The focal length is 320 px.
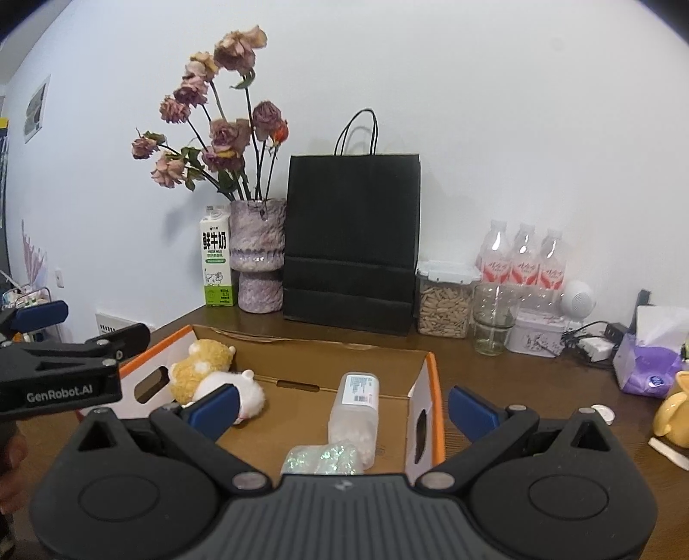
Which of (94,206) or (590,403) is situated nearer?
(590,403)

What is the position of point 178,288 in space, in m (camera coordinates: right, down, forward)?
(-0.510, -0.067, 0.883)

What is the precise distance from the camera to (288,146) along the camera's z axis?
65.4cm

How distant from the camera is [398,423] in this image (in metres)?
0.354

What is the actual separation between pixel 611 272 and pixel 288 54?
0.903 meters

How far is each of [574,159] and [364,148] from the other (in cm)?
45.8

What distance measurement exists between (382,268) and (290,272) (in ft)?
0.607

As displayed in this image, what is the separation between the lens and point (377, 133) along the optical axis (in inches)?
23.29

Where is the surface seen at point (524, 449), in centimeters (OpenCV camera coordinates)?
(5.2, 4.0, 7.6)

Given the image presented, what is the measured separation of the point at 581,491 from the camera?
42 millimetres

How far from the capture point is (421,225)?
0.638m

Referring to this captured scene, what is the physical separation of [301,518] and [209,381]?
0.327m

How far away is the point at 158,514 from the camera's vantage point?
0.040 meters

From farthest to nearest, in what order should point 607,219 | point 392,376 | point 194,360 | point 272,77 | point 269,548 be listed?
point 272,77, point 607,219, point 392,376, point 194,360, point 269,548

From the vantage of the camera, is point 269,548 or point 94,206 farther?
point 94,206

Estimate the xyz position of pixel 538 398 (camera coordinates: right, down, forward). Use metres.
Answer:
(0.278, 0.125, 0.388)

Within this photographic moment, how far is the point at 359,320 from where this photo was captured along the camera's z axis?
613mm

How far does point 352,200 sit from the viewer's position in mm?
556

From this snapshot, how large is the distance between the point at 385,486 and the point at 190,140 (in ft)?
3.073

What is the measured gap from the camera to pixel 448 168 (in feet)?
1.910

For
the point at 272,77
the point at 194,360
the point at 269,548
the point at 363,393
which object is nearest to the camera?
the point at 269,548

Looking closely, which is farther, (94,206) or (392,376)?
(94,206)

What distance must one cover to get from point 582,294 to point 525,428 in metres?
0.621
